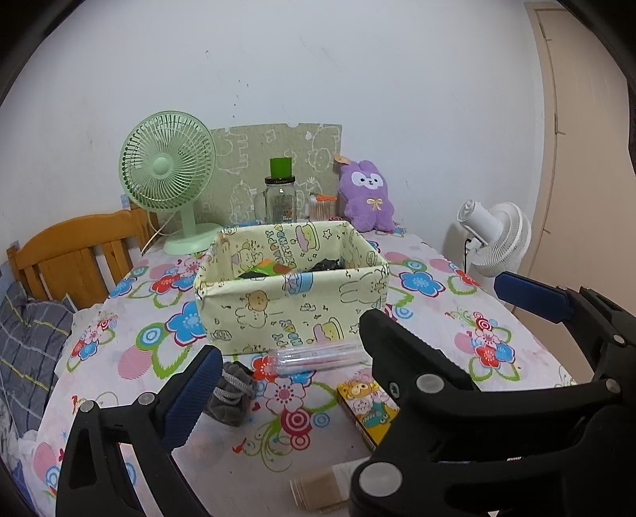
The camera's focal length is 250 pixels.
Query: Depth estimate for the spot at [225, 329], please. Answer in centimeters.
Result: About 23.0 cm from the camera.
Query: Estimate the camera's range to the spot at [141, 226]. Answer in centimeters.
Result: Looks like 56.1 cm.
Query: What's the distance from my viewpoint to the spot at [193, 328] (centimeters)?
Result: Looks like 29.7 cm.
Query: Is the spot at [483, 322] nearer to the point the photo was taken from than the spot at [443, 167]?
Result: yes
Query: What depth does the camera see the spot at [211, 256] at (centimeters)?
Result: Somewhere near 26.6 cm.
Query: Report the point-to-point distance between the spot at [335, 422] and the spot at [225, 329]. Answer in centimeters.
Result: ~13.8 cm
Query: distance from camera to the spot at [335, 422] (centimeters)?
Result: About 19.4 cm.
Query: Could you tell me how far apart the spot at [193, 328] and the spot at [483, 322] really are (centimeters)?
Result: Close to 41.7 cm.
